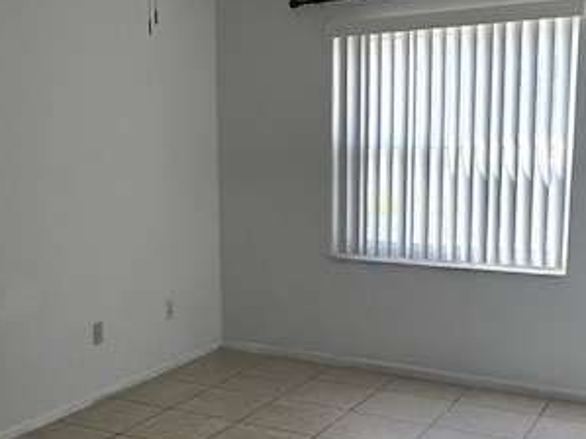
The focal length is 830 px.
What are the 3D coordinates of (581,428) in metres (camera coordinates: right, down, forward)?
(1.30, 0.95, 3.83)

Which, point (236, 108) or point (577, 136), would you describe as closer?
point (577, 136)

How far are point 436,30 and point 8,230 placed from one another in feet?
7.78

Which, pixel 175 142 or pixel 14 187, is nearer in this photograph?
pixel 14 187

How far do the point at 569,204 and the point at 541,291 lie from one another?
452 millimetres

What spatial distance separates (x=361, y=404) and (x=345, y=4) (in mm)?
2152

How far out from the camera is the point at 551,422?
12.8 feet

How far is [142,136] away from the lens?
444cm

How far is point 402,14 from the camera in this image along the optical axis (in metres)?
4.45

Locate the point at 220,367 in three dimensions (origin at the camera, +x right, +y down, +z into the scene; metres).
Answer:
(-0.42, 0.86, 4.78)

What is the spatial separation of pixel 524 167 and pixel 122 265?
211 centimetres

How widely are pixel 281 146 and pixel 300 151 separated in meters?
0.13

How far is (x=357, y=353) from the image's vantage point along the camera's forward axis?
4.79 m

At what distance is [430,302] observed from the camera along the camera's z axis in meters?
4.55

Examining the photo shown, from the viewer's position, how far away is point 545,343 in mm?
4262

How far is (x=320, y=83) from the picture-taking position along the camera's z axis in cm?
473

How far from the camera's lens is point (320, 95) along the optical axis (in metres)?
4.74

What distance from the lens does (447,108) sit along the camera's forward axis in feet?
14.4

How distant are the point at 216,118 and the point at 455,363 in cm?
200

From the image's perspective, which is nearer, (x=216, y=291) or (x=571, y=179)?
(x=571, y=179)

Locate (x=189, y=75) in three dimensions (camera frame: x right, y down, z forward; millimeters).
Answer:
(-606, -835, 4798)
